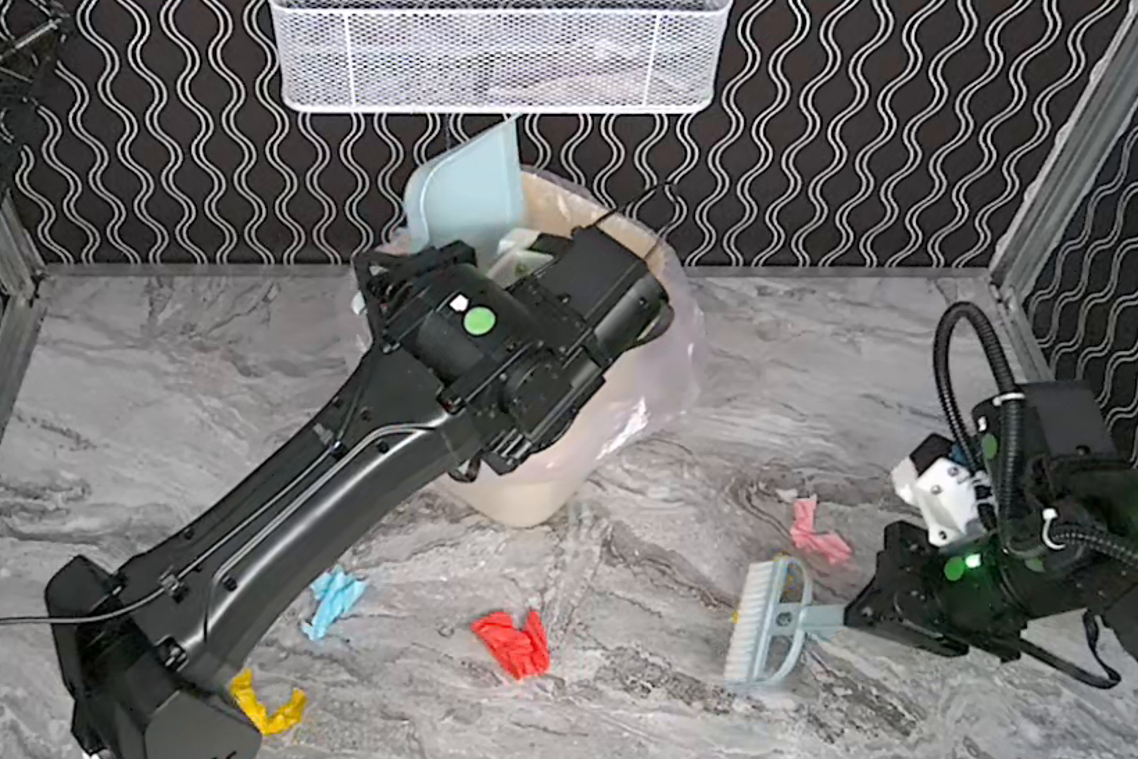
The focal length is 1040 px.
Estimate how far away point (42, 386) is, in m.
1.138
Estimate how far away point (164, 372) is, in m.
1.132
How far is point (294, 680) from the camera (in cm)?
91.7
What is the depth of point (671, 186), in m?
1.181
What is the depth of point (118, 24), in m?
1.028
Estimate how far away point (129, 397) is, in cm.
111.1
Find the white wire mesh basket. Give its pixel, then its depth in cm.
(550, 24), 103.9 cm
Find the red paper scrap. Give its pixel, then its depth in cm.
(521, 647), 91.1 cm
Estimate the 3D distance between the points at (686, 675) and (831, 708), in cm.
12.6
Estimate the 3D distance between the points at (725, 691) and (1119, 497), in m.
0.462
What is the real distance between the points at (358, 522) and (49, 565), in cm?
61.3
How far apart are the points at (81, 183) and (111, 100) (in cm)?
13.3
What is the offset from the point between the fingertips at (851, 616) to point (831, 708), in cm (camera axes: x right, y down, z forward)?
3.9, 11.3, 14.8
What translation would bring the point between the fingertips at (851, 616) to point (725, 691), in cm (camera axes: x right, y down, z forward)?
-5.2, 10.1, 15.6
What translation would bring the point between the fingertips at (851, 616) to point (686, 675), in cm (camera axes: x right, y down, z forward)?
-8.4, 9.0, 16.8
